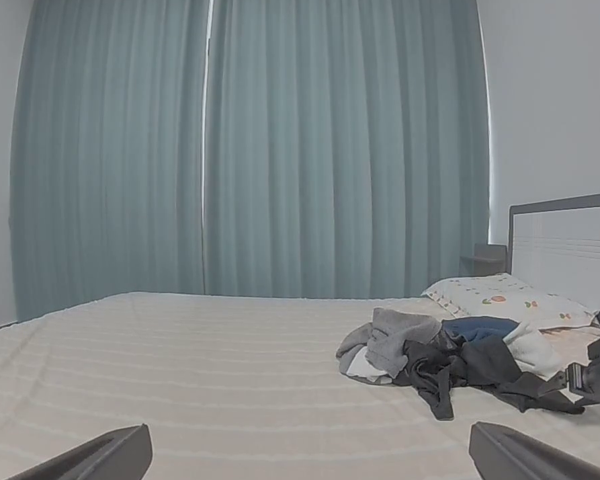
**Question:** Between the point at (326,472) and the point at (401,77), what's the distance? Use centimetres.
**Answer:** 204.1 cm

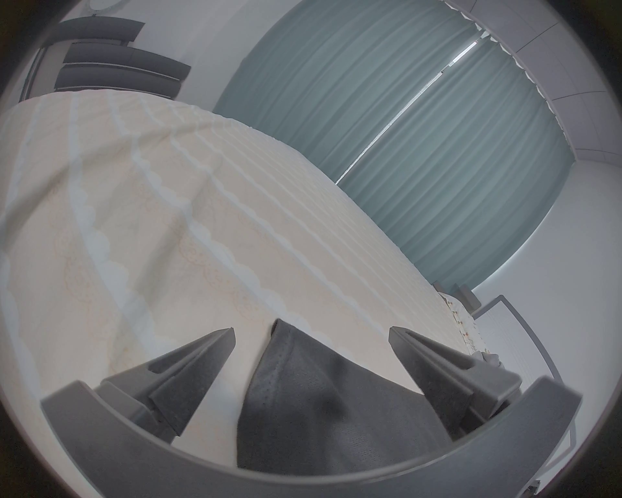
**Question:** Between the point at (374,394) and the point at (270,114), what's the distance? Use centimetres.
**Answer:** 181.1 cm

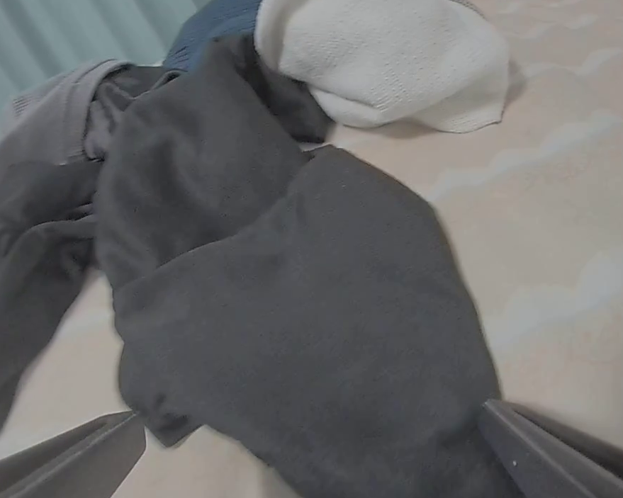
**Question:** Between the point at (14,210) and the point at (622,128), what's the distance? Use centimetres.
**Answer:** 37.7 cm

